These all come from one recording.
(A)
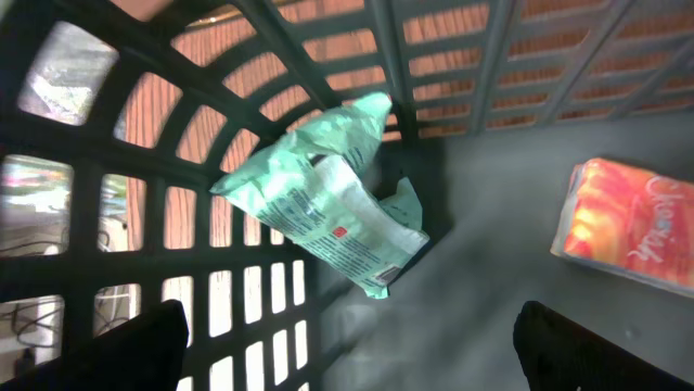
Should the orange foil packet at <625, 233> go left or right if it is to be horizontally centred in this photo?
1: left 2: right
1: left
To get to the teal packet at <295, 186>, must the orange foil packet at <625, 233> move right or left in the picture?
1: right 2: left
2: left
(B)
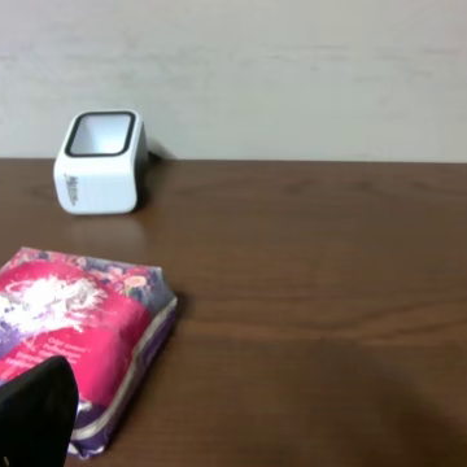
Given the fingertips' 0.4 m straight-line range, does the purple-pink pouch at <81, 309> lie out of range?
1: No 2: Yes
1: No
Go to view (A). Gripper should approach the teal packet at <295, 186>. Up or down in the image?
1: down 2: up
2: up
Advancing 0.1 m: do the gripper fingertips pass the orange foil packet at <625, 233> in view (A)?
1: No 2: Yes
2: Yes
